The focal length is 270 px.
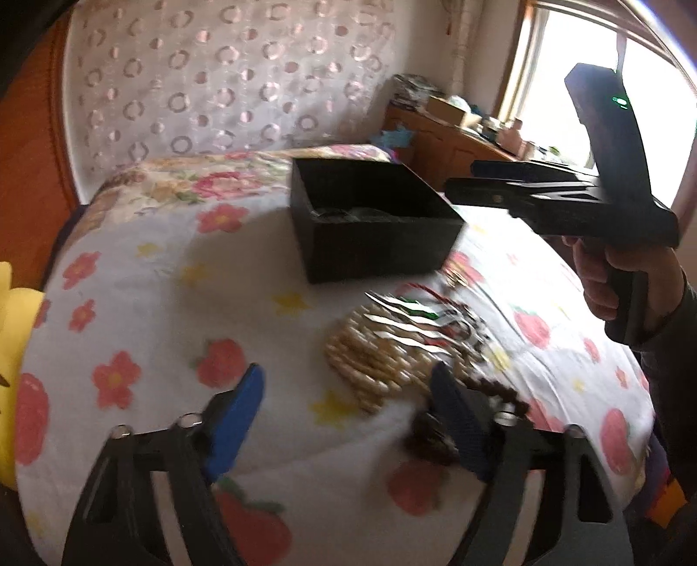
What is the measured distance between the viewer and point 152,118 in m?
1.112

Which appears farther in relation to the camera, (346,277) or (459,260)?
(459,260)

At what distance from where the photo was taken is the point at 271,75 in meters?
1.295

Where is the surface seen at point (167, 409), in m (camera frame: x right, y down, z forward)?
(-0.103, 0.065, 0.118)

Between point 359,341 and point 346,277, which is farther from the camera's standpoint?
point 346,277

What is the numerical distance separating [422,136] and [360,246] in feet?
6.103

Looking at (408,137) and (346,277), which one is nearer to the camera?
(346,277)

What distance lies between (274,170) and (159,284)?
947mm

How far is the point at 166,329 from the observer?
0.500 feet

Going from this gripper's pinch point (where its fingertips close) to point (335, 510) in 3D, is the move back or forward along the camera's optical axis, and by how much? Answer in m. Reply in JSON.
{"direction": "back", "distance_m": 0.029}

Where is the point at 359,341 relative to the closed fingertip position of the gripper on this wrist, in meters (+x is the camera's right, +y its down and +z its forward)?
(0.007, -0.007, 0.031)

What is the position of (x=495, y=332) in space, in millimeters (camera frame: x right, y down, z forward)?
(125, 31, 201)

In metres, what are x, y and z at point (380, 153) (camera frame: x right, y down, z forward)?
(0.163, -0.725, 1.214)

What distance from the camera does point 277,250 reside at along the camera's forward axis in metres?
0.224

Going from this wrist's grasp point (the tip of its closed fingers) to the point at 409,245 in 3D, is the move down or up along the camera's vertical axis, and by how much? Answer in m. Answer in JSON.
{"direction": "up", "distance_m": 0.074}

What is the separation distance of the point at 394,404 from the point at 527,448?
9.9 cm

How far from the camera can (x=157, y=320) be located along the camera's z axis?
155 millimetres

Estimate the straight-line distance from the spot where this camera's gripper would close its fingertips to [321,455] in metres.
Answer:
0.051

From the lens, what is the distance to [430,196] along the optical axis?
0.236 meters

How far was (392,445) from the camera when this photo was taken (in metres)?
0.131

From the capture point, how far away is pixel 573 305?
257 mm

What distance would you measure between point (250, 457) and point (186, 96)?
6.538ft

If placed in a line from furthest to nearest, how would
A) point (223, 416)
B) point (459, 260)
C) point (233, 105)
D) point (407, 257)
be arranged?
point (233, 105)
point (459, 260)
point (407, 257)
point (223, 416)

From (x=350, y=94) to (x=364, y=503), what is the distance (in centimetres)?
221.0

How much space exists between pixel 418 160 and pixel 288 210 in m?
1.776

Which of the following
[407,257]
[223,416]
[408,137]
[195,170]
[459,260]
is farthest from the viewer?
[408,137]

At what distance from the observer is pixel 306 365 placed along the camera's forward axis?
0.157 m
